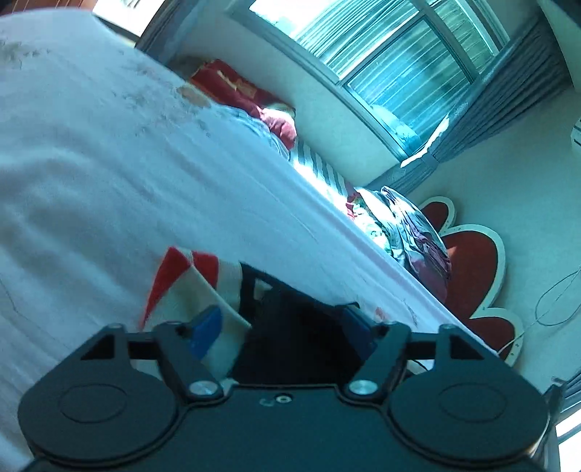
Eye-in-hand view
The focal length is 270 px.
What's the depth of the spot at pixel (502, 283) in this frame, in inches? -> 45.2 in
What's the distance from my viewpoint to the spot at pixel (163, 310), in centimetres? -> 14.8 cm
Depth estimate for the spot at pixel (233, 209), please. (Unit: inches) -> 10.3 in
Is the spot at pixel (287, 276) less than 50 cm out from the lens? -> Yep
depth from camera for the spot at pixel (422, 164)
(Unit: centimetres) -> 169.0 cm
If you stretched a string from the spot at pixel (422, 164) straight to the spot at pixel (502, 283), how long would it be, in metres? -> 0.994 m
